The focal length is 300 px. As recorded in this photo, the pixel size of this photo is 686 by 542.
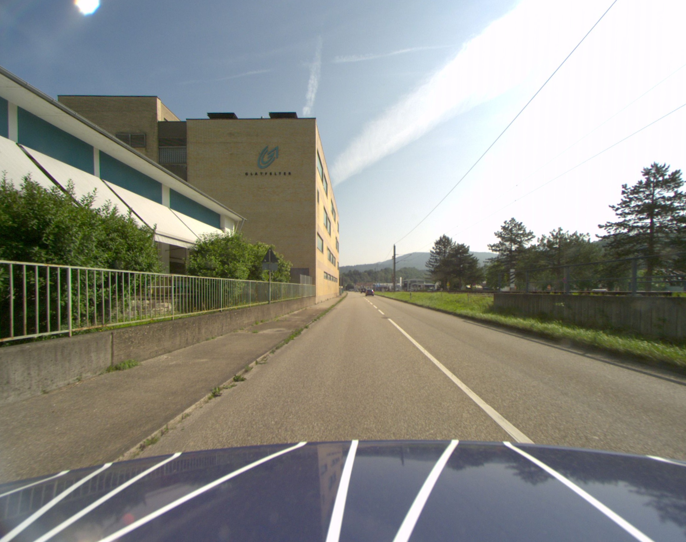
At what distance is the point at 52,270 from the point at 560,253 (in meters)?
44.7

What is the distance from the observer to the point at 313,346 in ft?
28.7

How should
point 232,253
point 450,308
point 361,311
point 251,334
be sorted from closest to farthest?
point 251,334 → point 232,253 → point 450,308 → point 361,311

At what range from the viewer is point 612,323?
764 centimetres

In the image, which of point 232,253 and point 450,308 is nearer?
point 232,253

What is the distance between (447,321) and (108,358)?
513 inches

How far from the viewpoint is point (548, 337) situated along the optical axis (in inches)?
316

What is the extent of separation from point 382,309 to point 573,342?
15919mm

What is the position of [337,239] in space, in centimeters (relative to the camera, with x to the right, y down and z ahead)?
(-108, -658, 6274)

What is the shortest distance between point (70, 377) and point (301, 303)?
17.3 meters

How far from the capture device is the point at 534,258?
1457 inches

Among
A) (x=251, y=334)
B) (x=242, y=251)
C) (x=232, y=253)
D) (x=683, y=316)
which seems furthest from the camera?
(x=242, y=251)

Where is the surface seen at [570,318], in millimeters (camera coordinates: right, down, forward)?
(7267, 1521, 9015)

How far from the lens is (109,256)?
654cm

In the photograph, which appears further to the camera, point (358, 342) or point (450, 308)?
point (450, 308)

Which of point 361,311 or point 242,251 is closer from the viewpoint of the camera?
point 242,251

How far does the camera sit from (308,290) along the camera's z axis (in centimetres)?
2555

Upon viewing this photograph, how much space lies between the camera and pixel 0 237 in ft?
15.8

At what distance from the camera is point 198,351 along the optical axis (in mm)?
7746

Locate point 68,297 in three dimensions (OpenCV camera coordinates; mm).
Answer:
(-4864, 477, 5446)

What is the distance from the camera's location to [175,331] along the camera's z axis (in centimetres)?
704

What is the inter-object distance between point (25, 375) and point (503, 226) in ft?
174

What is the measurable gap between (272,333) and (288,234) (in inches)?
786
